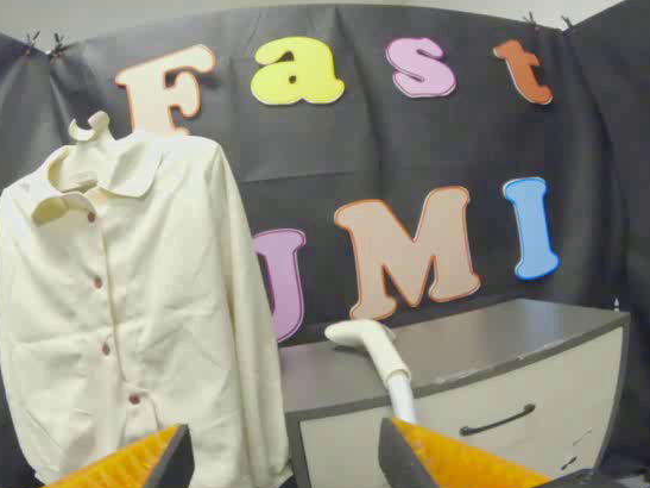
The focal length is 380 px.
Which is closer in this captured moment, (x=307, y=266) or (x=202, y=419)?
(x=202, y=419)

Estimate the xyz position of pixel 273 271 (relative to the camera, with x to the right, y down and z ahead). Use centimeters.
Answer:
(-11.2, 7.0, 83.5)

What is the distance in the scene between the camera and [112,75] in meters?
0.822

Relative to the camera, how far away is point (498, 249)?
872mm

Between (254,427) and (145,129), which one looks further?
(145,129)

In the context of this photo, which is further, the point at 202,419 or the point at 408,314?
the point at 408,314

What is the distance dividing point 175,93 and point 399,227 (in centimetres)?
66.4

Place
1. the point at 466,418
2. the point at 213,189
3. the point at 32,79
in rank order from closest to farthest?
the point at 466,418, the point at 213,189, the point at 32,79

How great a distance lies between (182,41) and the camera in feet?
2.769

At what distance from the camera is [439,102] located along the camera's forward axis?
88.3cm

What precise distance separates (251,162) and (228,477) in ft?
2.340

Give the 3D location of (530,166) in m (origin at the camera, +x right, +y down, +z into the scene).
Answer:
(0.549, -0.239, 0.892)

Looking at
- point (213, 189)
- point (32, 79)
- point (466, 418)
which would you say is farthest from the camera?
point (32, 79)

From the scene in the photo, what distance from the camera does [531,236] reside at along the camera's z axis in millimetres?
880

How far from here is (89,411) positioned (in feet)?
1.262

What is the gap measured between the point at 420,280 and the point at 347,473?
560mm

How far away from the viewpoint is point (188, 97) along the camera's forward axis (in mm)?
838

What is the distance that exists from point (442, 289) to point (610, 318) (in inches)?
17.56

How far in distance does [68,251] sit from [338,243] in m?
0.555

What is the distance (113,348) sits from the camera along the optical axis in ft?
1.339

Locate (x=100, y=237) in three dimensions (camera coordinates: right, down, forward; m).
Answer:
(-0.287, -0.012, 0.432)

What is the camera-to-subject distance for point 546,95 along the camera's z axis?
906 millimetres

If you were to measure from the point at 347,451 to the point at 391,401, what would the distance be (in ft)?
0.277
